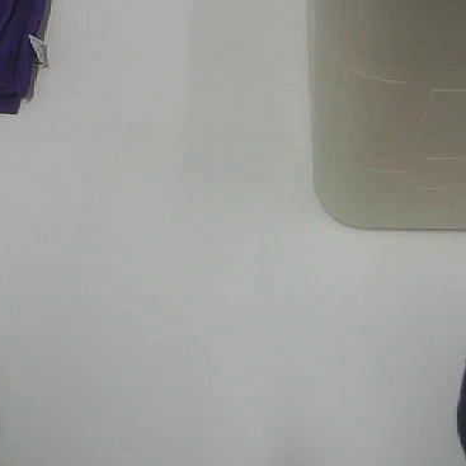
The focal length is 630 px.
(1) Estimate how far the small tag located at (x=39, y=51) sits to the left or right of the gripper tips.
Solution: Roughly 13.0 centimeters left.
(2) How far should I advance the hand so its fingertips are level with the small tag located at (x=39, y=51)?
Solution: Something like 39.5 centimeters.
